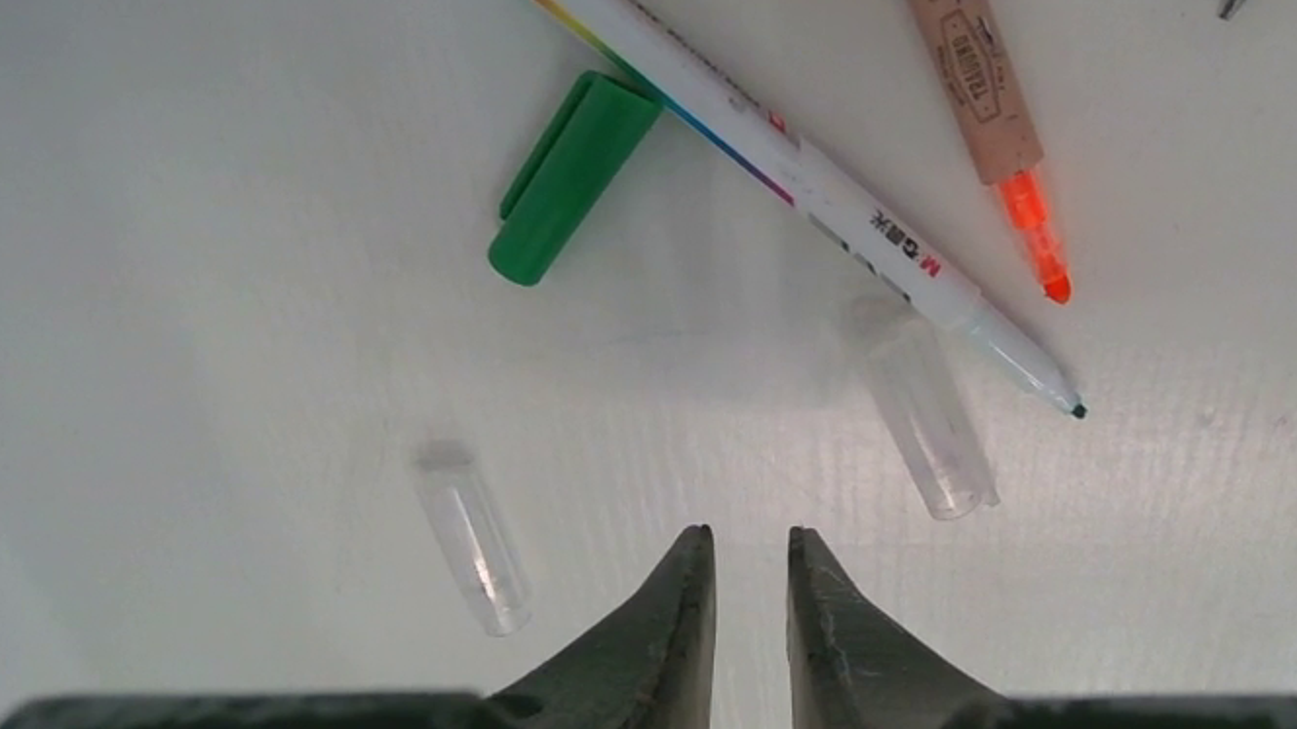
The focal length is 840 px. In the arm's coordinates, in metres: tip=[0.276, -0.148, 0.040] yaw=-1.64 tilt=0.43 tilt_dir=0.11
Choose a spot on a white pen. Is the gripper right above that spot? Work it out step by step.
White pen: pixel (861, 217)
Going straight down, the gripper lands at: (763, 461)
Error right in the image ≈ 0.017 m
Error up in the image ≈ 0.053 m
Image right, in the arm's axes = (cos(yaw), sin(yaw)) = (cos(-1.64), sin(-1.64)) = (-0.069, -0.998)
Image up, in the arm's axes = (-sin(yaw), cos(yaw)) = (0.998, -0.069)
Move = error right × image right + error up × image up = 0.017 × (-0.069, -0.998) + 0.053 × (0.998, -0.069) = (0.052, -0.021) m
Target = tip + move = (0.276, -0.148) + (0.052, -0.021) = (0.328, -0.169) m
Length of the move = √(0.052² + (-0.021)²) = 0.056 m
Lined up (within 0.02 m)? 0.056 ≥ 0.02, so no
